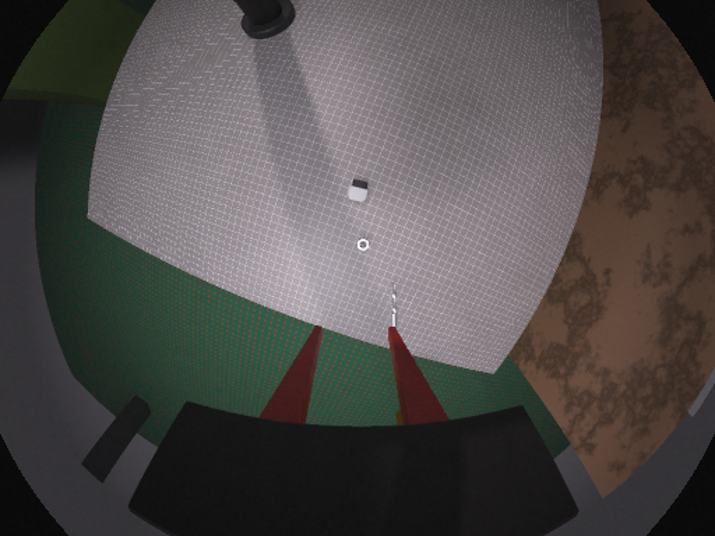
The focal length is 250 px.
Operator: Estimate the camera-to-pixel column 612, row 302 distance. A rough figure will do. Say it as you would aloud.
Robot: Twelve inches.
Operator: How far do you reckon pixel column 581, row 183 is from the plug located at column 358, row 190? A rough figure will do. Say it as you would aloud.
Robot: Seventeen inches.
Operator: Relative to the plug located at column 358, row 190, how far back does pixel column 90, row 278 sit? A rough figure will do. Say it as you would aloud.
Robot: Forty-one inches.
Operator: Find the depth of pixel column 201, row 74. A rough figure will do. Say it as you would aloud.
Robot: Ten inches.
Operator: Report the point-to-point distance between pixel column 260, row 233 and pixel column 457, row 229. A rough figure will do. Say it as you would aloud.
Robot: Twelve inches.
